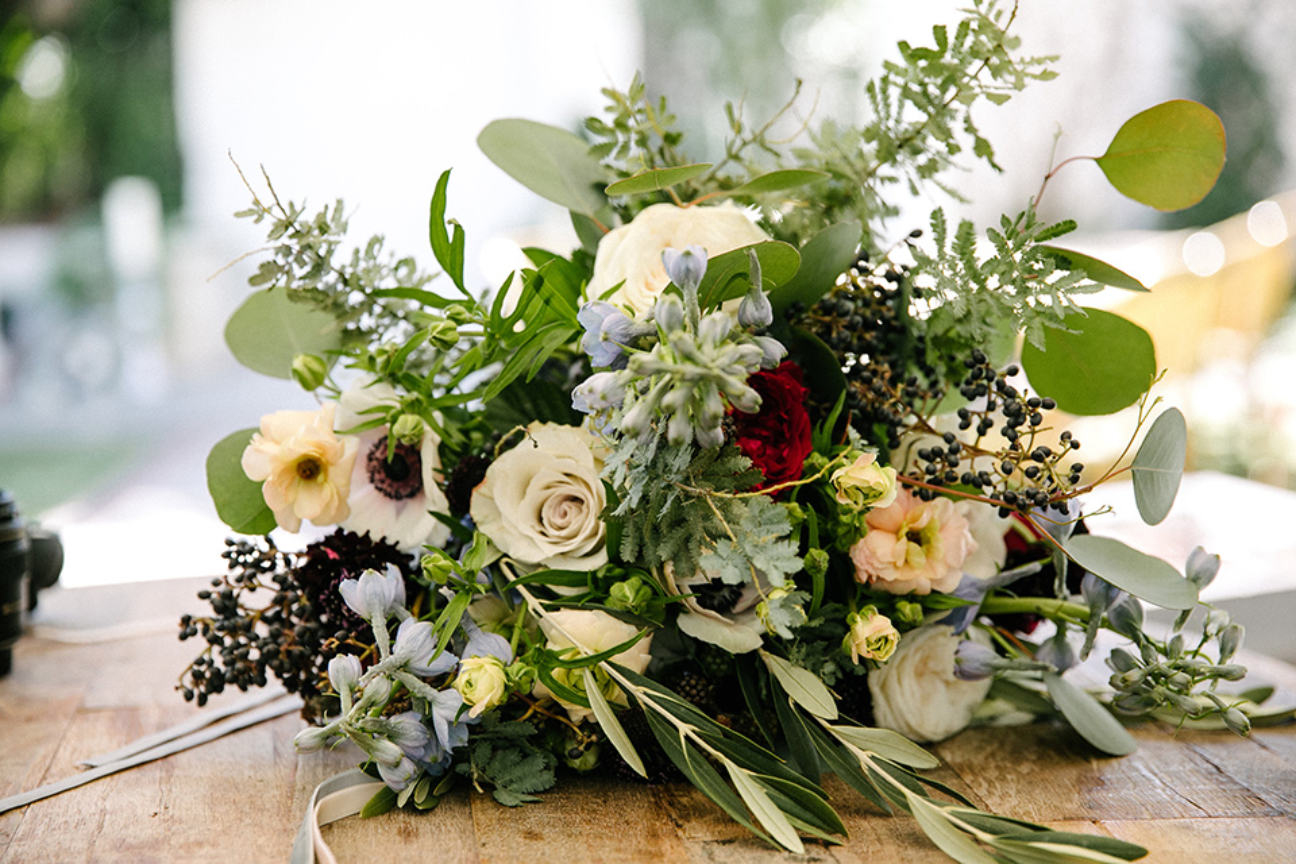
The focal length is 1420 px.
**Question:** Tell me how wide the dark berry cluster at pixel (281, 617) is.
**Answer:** 3.0 inches

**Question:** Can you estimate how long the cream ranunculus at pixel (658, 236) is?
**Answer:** 2.7 inches

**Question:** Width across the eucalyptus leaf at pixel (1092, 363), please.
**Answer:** 2.2 inches

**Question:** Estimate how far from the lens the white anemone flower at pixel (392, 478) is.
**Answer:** 22.8 inches

